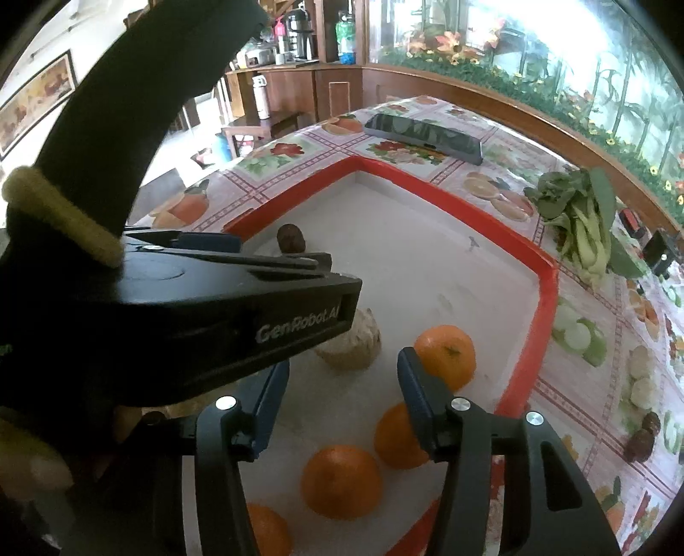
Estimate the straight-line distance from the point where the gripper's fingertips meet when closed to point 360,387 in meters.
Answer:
0.020

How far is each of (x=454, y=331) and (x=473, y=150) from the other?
11.11 inches

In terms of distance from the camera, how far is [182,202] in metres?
0.227

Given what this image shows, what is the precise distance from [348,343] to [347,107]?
1.398m

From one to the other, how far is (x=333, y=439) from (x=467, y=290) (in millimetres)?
127

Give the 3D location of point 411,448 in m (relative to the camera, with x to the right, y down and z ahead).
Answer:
(0.030, 0.069, 0.093)

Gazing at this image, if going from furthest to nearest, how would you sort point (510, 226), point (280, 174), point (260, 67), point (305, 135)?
point (260, 67) > point (305, 135) > point (280, 174) > point (510, 226)

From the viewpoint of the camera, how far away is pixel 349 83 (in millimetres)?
1028

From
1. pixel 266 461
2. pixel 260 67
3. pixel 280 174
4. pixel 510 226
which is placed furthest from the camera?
pixel 260 67

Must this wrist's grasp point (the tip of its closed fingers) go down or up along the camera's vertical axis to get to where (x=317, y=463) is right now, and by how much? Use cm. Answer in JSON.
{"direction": "down", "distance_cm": 3.6}

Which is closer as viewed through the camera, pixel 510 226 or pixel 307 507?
pixel 307 507

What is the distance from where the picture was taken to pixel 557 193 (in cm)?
20.6

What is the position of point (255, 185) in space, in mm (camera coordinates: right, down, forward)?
(-85, -100, 241)

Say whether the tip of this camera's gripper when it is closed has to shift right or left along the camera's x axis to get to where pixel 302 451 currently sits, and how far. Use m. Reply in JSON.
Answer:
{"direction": "left", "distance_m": 0.020}

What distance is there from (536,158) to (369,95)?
108.8 cm

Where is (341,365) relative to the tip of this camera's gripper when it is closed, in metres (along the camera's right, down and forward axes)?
(0.000, 0.005, 0.003)

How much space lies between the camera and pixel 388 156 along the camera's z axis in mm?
277

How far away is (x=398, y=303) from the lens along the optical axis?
0.161 meters

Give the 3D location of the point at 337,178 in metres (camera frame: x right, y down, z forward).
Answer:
(-0.002, -0.096, 0.222)

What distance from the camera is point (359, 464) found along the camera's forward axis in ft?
0.288

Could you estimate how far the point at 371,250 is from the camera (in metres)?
0.186

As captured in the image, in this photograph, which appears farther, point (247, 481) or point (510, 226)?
point (510, 226)

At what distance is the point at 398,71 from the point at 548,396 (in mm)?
1287

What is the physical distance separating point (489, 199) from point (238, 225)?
24.0cm

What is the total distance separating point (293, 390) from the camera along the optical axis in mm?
132

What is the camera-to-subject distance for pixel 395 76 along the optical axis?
2.960 feet

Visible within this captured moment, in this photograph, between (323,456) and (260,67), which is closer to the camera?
(323,456)
